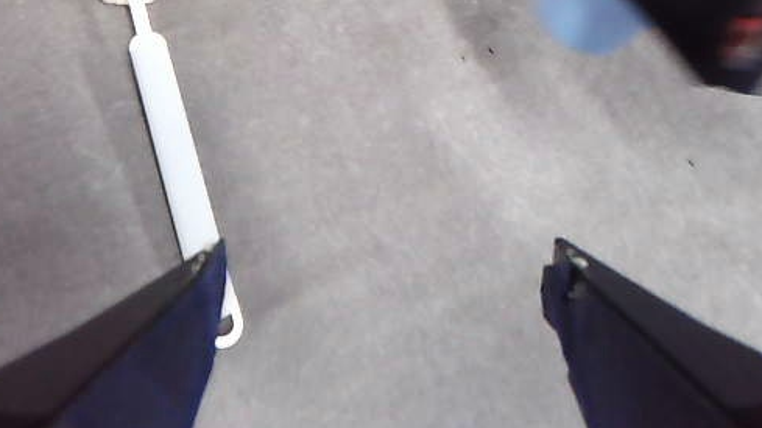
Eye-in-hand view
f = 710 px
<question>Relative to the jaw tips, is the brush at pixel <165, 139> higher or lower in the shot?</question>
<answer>higher</answer>
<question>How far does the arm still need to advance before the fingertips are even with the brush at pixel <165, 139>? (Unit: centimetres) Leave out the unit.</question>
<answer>22</answer>
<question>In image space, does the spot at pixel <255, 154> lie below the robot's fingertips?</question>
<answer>no</answer>
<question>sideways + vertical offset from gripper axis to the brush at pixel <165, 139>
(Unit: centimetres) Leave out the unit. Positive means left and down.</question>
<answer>11, 6</answer>
